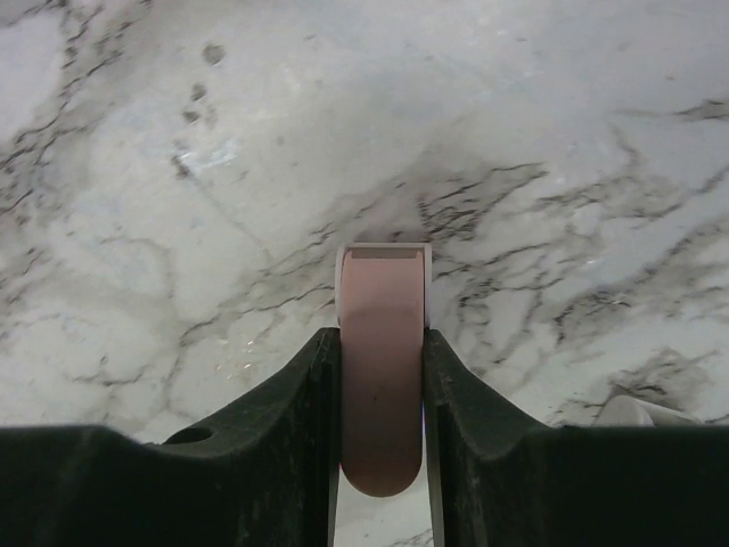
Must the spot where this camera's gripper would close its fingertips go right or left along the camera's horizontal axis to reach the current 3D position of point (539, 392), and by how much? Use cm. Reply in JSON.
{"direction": "right", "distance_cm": 5.7}

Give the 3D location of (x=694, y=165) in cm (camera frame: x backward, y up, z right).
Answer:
(-13.8, 3.2, 9.7)

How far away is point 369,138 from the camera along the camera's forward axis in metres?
0.147

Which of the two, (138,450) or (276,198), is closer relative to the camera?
(138,450)

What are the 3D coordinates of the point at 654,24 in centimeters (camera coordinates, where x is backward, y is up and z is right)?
(-12.7, 6.7, 7.8)

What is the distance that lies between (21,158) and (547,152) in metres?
0.163

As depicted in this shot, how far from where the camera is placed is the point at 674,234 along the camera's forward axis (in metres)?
0.146

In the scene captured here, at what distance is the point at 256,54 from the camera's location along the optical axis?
0.143 meters

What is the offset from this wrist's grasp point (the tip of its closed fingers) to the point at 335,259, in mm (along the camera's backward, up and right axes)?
(-14, 24, -15)

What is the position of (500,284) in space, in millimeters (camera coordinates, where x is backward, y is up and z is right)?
(-159, -4, 45)

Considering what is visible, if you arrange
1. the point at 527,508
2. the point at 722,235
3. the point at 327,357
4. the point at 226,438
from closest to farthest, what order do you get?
the point at 527,508, the point at 226,438, the point at 327,357, the point at 722,235

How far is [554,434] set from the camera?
32mm

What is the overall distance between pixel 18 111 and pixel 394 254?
0.123 m

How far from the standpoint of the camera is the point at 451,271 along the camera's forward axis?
15.9cm

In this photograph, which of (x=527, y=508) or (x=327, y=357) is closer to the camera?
(x=527, y=508)

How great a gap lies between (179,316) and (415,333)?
91 millimetres

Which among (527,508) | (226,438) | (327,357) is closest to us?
(527,508)

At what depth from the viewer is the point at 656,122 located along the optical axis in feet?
0.445

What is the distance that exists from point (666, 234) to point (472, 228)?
0.061m

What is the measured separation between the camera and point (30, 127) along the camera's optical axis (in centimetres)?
15.9

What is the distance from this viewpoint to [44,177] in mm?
164

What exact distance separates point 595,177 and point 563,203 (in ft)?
0.039

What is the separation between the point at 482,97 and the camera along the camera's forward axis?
13.9 cm

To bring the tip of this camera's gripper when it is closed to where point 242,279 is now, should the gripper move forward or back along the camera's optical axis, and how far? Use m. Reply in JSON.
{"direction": "forward", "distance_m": 0.020}

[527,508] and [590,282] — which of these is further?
[590,282]

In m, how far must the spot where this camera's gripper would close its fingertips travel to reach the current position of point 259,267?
0.049

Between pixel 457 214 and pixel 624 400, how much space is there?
3.47 inches
